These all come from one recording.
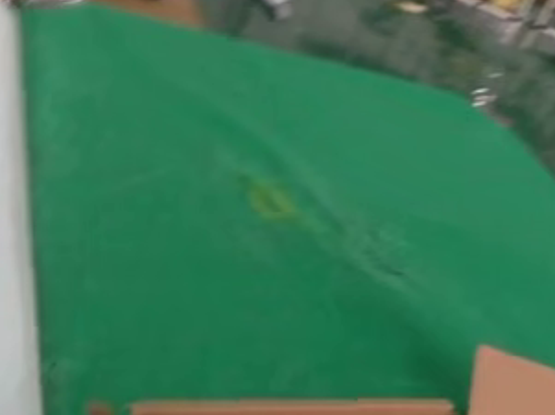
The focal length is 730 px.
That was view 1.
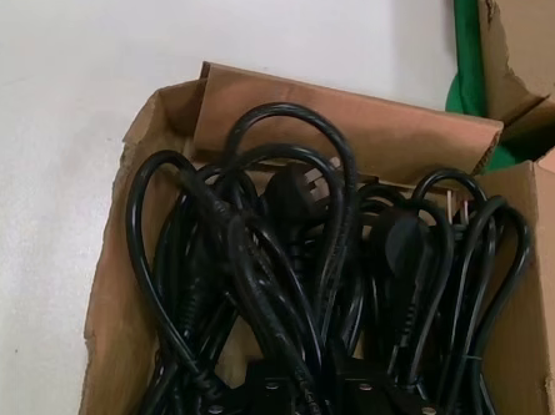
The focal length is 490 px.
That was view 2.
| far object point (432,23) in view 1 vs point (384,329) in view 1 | point (432,23) in view 1 |
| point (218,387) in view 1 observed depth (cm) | 39.9 |
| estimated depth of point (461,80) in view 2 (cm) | 35.0 |
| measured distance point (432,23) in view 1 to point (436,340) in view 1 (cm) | 393.9 |
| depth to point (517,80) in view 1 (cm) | 394.4 |
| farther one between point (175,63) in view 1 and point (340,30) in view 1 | point (340,30) in view 1 |
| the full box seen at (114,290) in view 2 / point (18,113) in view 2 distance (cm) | 12.3 |
